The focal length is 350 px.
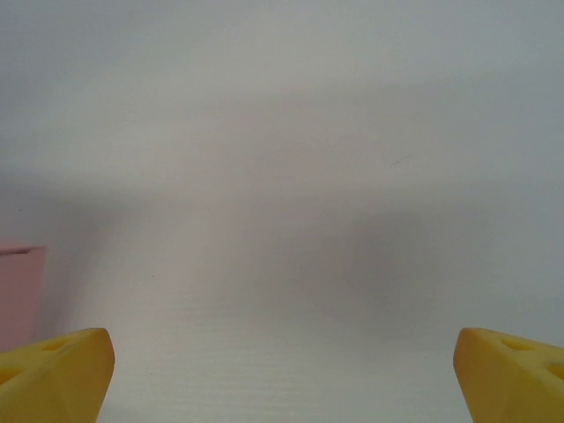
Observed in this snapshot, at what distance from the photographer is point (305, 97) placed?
10.32 inches

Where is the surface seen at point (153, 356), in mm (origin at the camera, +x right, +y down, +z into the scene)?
(-79, 88, 207)

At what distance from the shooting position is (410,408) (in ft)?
0.578

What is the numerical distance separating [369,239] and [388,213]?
0.82 inches

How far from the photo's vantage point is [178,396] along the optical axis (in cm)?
19.6

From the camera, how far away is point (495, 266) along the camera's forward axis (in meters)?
0.196

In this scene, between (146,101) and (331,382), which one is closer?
(331,382)

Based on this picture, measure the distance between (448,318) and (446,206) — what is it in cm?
6.7

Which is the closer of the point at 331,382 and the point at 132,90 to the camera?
the point at 331,382

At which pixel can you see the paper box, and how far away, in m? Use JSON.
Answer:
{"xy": [19, 295], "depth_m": 0.235}

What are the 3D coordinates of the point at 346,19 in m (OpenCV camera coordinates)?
(0.053, -0.160, 0.285)

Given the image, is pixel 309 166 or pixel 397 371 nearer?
pixel 397 371

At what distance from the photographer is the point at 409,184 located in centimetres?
22.3

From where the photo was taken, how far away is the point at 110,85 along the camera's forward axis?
30.2cm

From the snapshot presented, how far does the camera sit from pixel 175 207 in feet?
0.802

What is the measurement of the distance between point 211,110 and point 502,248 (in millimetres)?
223

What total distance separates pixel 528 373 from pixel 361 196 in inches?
6.39

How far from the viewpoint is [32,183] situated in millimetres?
274
